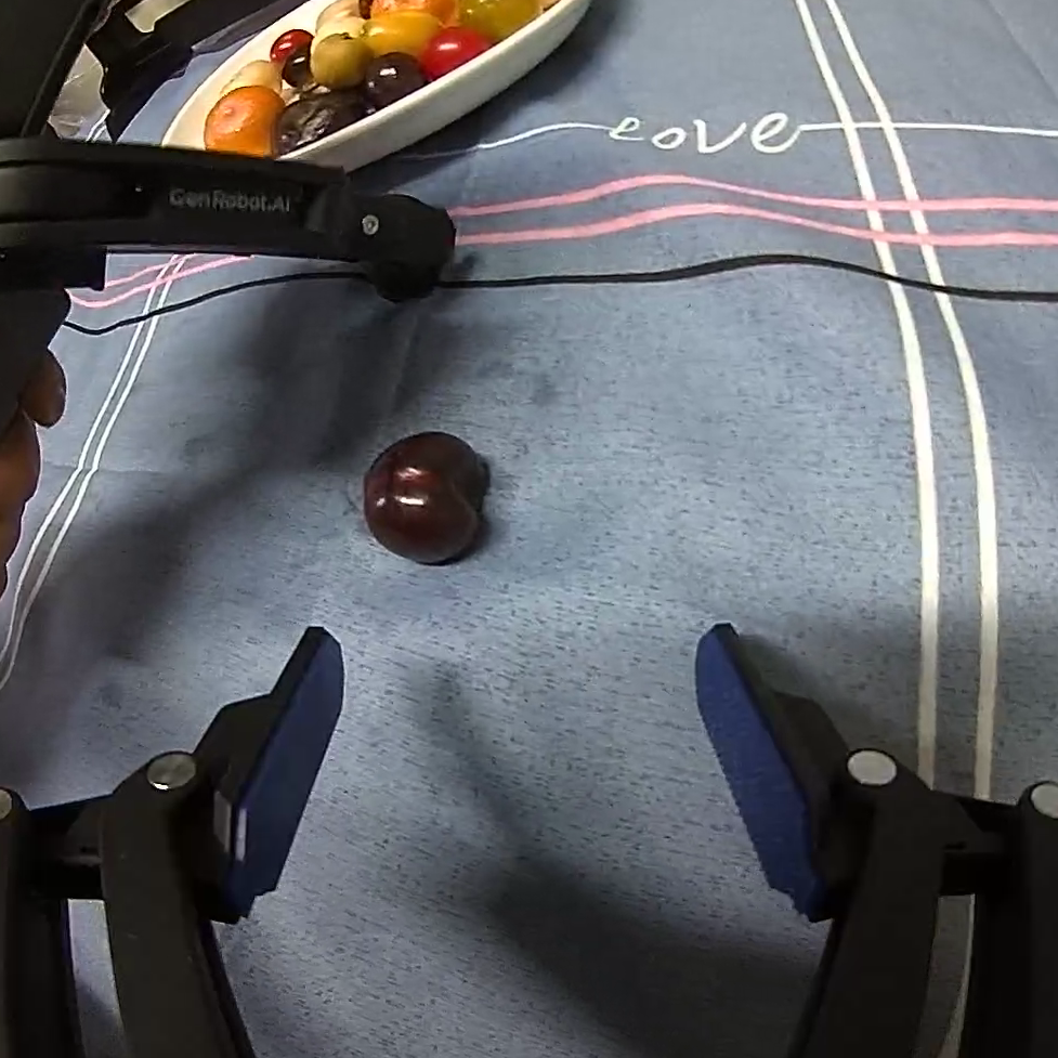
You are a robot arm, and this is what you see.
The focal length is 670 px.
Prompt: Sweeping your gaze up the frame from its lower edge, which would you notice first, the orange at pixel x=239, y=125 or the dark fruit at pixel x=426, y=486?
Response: the dark fruit

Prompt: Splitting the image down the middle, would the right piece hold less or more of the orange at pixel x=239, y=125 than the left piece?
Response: less

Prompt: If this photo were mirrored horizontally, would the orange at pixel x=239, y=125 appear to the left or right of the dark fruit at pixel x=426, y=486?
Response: right

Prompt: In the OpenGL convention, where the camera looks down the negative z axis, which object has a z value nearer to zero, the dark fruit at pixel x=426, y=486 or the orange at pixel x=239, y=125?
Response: the dark fruit

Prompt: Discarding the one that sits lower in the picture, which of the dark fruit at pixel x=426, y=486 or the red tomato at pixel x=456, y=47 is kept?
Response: the red tomato

